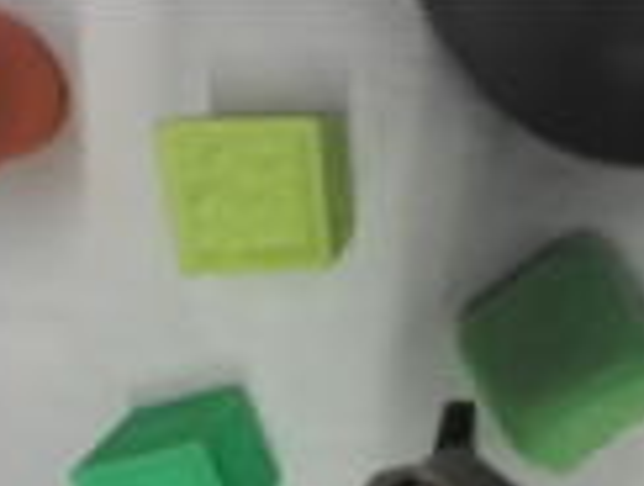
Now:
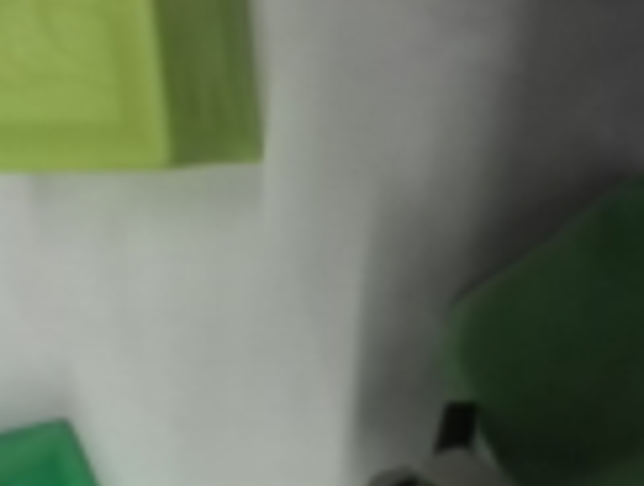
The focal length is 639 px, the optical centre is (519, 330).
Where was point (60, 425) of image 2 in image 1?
[238, 388]
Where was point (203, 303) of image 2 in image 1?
[319, 317]
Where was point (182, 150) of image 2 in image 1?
[333, 256]
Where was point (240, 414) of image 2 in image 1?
[340, 380]
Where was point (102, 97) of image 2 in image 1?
[300, 236]
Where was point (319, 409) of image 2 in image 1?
[385, 376]
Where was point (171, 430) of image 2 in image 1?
[300, 390]
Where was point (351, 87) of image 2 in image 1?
[403, 197]
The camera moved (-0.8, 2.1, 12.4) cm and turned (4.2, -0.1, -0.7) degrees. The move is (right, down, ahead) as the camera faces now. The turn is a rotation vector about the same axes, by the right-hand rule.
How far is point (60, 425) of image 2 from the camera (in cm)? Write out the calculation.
Match in image 1: (238, 388)
Lens distortion: small
Without the rotation = (238, 388) rotated by (-4.2, 0.1, 0.7) degrees = (236, 432)
Shift in x = 236 − 60 = 176 px
Pixels from centre = 236 − 519 = -283 px
Depth = (focal length × move right − pixels from centre × move ahead) ÷ shift = (639 × (-0.8) − (-283) × 12.4) ÷ 176 = (-511.2 − (-3509.2)) ÷ 176 = 2998 ÷ 176 = 17.0 cm
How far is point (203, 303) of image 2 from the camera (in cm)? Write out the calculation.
Match in image 1: (319, 317)
Lens distortion: small
Without the rotation = (319, 317) rotated by (-4.2, 0.1, 0.7) degrees = (320, 361)
Shift in x = 320 − 203 = 117 px
Pixels from centre = 320 − 519 = -199 px
Depth = (focal length × move right − pixels from centre × move ahead) ÷ shift = (639 × (-0.8) − (-199) × 12.4) ÷ 117 = (-511.2 − (-2467.6)) ÷ 117 = 1956.4 ÷ 117 = 16.7 cm
